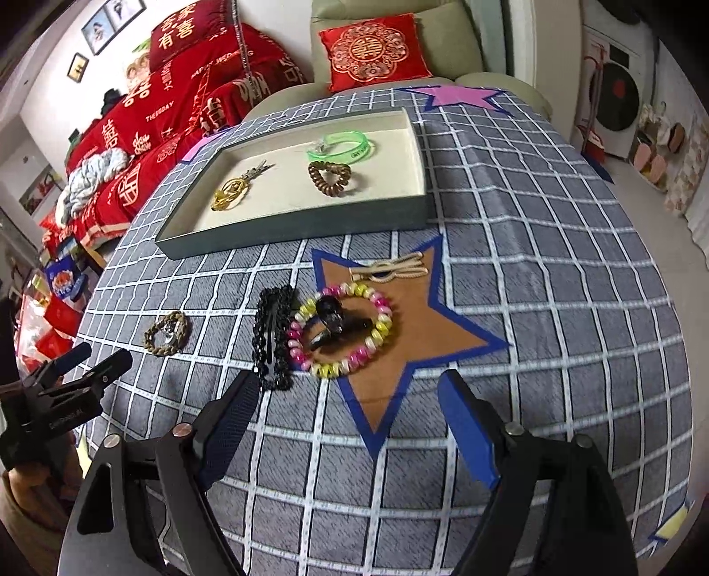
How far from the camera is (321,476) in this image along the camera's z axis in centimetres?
13.5

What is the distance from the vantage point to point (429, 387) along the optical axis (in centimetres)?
14.9

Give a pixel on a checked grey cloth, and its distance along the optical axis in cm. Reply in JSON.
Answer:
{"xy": [554, 310], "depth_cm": 14.9}

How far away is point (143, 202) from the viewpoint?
3.679 feet

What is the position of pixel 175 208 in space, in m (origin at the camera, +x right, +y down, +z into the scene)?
(-0.217, -0.120, 0.279)

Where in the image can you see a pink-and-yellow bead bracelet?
[341,330]

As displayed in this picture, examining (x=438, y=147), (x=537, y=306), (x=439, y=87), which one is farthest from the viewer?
(x=439, y=87)

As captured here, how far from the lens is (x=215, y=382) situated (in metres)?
0.18

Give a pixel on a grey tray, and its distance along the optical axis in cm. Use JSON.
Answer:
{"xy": [284, 233], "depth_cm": 22.9}

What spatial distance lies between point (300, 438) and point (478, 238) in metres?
0.19

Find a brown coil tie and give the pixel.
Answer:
(330,175)

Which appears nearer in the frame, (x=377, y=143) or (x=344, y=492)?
(x=344, y=492)

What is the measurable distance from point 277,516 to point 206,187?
0.39m

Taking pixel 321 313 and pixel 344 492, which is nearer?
pixel 344 492

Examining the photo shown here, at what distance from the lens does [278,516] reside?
0.410ft

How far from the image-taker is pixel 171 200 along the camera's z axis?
383 millimetres

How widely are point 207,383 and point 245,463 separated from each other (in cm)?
6.9

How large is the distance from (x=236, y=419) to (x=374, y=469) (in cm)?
8.7

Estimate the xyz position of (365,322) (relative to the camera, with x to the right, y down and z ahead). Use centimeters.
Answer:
(1.1, 1.3, 17.4)

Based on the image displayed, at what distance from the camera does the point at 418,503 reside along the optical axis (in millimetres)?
116

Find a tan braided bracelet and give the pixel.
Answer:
[167, 333]

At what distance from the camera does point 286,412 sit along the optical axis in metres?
0.16

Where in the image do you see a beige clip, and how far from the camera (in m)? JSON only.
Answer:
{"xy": [390, 270], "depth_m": 0.197}
